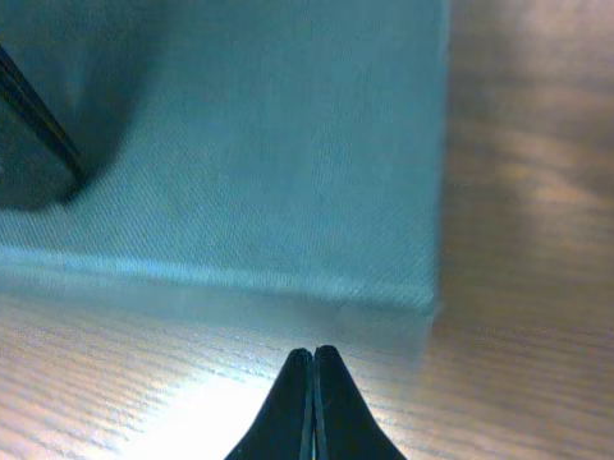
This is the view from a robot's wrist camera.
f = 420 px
I need the depth offset of the spot at pixel (79, 424) relative to the spot at pixel (51, 199), please. A rough figure will do.

approximately 9 cm

Please report the distance between the lens and the spot at pixel (459, 366). A rough figure will do.

approximately 16 cm

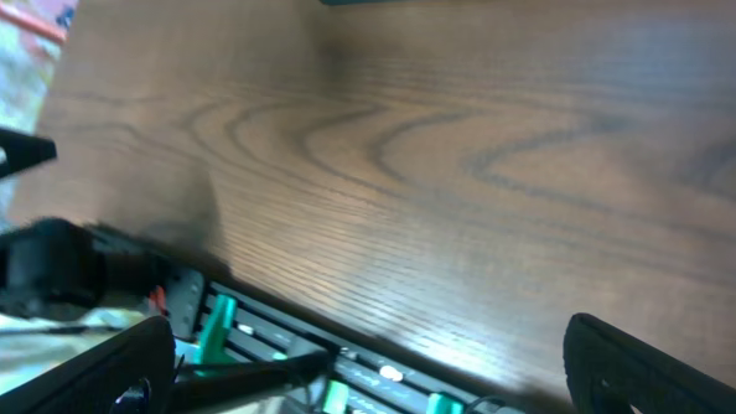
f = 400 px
I need the depth offset of the spot at pixel (156, 51) relative to the spot at pixel (143, 304), please. A rough figure will do.

approximately 18 cm

Please report the distance between the lens and the spot at pixel (94, 217). A rough figure will do.

approximately 60 cm

